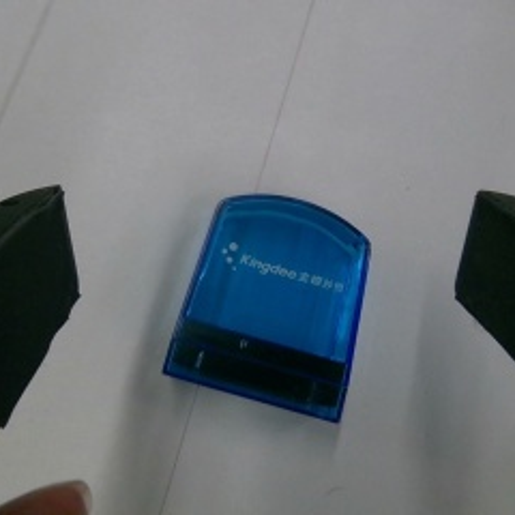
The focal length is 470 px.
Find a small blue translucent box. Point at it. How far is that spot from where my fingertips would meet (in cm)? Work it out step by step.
Where the fingertips would meet: pixel (256, 237), depth ~ 10.8 cm
Small blue translucent box: pixel (269, 303), depth ~ 13.1 cm
Forward = object depth - fingertip depth = 13.1 - 10.8 = 2.3 cm
Right of the fingertips ~ 0.5 cm
Down from the fingertips ~ 1.8 cm
Distance = sqrt(forward**2 + right**2 + down**2) = sqrt(2.3**2 + 0.5**2 + 1.8**2) = 3.0 cm
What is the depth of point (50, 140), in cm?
15.9
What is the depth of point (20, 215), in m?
0.081
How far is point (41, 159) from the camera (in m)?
0.158
